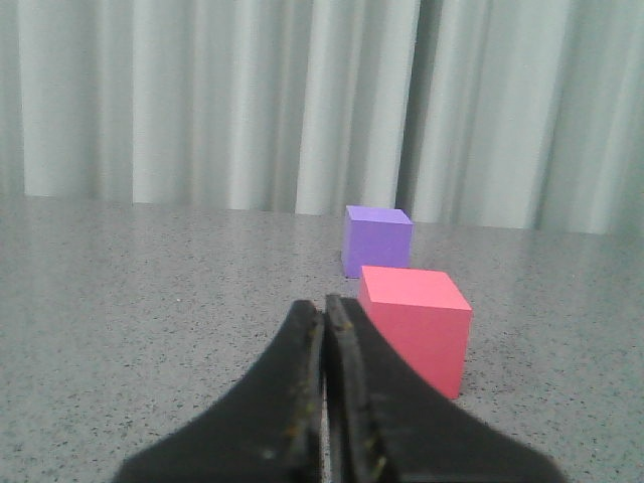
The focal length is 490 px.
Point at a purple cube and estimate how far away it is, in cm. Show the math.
Pixel: (376, 231)
Edge pixels: (344, 240), (409, 246)
Apparent span = √((409 − 344)² + (246 − 240)²) = 65 px
Physical span ≈ 6.4 cm
Depth = focal length × physical span / apparent span = 490 × 6.4 / 65 = 48.2 cm
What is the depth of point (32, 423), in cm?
25.4
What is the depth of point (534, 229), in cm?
74.8
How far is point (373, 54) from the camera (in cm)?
68.9
